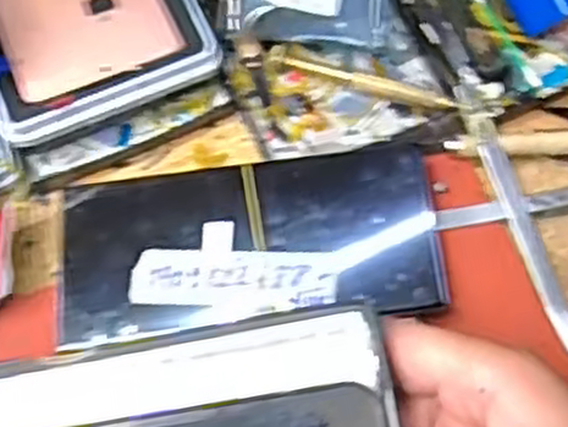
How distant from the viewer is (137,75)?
15.66 inches

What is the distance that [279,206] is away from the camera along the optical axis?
38.5cm

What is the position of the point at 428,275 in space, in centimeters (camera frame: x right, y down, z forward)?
(6.0, 2.6, 36.5)

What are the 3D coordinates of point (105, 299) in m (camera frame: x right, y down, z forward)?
(-0.075, 0.036, 0.379)

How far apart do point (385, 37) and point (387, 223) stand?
0.354ft

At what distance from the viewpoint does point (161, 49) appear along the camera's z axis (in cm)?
39.8

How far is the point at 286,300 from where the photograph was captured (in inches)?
14.57

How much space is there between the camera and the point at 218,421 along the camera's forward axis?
269mm

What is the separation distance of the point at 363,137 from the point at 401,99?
2.6 centimetres

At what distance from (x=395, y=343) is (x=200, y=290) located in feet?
0.388

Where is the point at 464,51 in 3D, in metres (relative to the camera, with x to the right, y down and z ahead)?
(0.089, -0.080, 0.426)

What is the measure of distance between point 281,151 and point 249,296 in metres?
0.081

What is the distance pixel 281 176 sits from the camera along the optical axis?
388 mm

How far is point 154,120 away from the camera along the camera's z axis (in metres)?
0.433

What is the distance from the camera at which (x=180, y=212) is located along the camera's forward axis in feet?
1.277

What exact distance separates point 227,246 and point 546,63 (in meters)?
0.186

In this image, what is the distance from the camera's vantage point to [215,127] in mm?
433

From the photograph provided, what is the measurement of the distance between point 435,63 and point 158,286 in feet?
0.579
